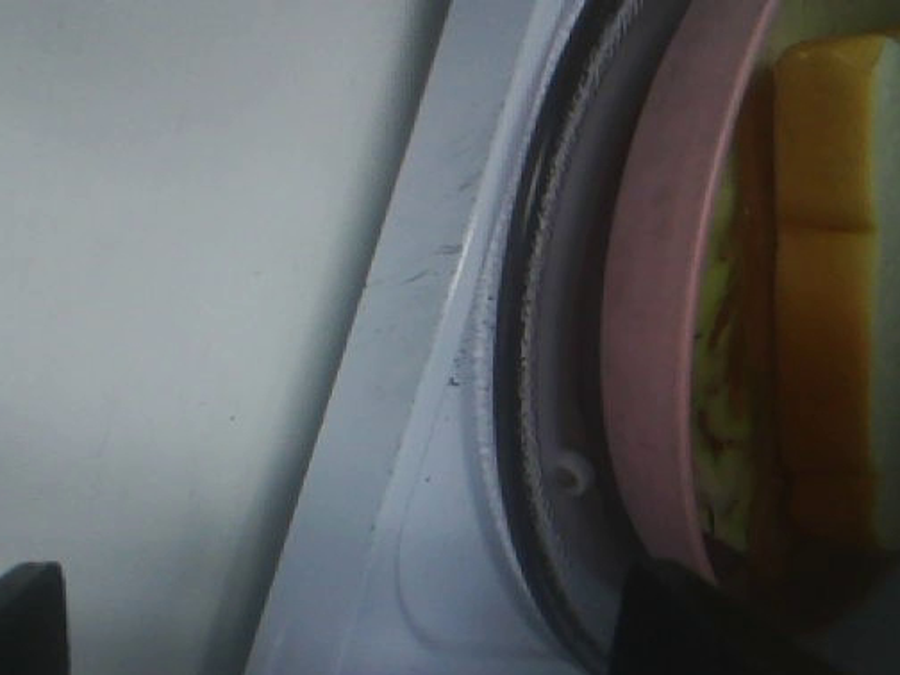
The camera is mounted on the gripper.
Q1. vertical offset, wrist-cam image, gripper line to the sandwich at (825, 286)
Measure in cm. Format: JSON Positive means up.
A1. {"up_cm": 2.2}

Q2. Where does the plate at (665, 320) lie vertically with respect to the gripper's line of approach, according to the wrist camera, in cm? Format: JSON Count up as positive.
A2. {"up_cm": 1.9}

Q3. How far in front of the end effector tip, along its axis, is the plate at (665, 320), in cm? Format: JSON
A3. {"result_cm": 7.9}

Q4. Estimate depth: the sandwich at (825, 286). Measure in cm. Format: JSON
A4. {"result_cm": 20.6}

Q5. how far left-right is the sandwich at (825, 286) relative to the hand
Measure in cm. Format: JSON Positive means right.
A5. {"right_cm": 11.2}

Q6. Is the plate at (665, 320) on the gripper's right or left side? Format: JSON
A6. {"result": "right"}

